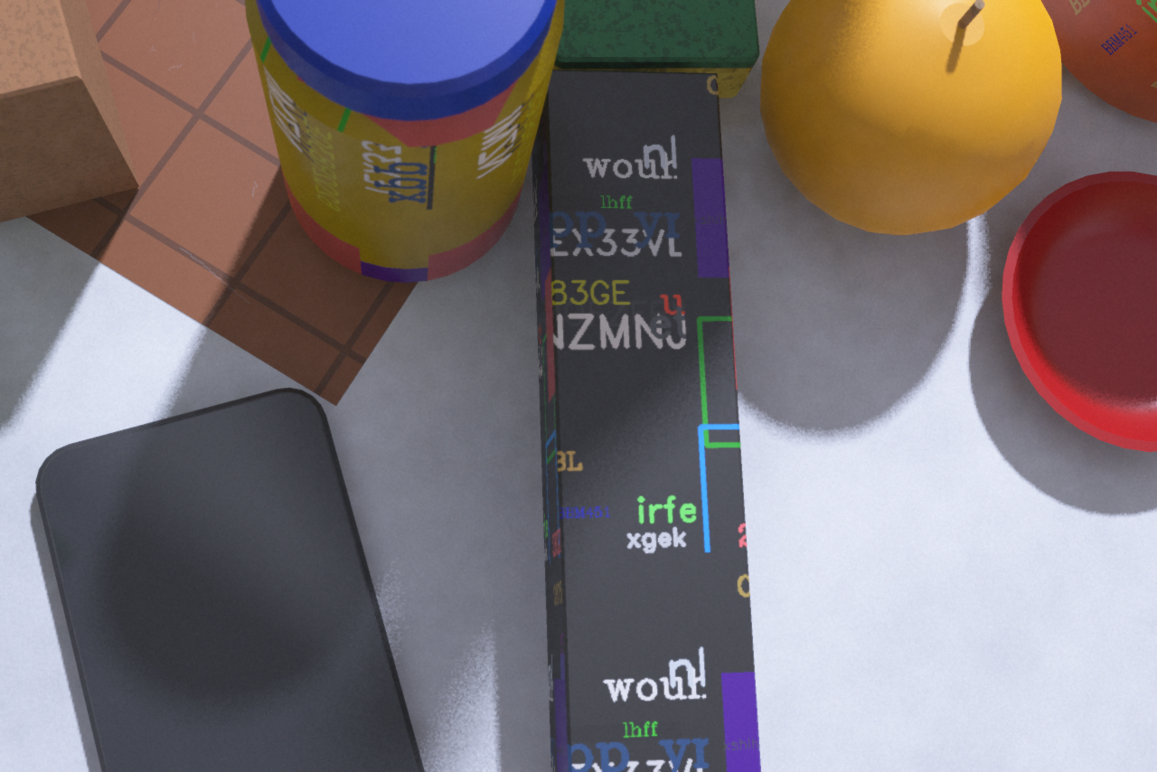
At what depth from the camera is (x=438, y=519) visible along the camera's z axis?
1.173ft

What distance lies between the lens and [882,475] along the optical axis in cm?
37.6

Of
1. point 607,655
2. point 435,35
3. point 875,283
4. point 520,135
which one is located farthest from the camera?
point 875,283

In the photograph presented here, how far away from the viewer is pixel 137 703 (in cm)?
33.0

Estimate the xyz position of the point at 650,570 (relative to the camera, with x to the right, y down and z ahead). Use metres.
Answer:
(0.017, 0.045, 0.324)

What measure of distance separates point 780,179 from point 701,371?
8.4cm

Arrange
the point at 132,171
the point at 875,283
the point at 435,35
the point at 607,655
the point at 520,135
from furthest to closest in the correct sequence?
the point at 875,283, the point at 132,171, the point at 607,655, the point at 520,135, the point at 435,35

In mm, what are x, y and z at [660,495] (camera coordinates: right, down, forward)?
(20, 27, 328)

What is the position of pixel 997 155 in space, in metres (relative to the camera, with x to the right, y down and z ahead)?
(0.105, -0.058, 0.334)

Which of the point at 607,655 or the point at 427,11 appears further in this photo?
the point at 607,655

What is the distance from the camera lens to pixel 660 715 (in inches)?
12.47

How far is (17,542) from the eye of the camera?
0.342m

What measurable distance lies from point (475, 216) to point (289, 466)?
0.083 metres

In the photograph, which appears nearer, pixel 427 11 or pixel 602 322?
pixel 427 11

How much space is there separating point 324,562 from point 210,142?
4.82 inches

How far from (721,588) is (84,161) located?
0.633 feet

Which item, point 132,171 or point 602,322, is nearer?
point 602,322

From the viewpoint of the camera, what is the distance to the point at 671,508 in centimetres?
32.7

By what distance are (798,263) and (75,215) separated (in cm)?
20.2

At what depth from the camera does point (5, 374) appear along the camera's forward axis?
0.351m

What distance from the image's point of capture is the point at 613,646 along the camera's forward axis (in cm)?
31.9

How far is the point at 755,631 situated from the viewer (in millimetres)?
362

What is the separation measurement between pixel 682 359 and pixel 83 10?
7.33 inches
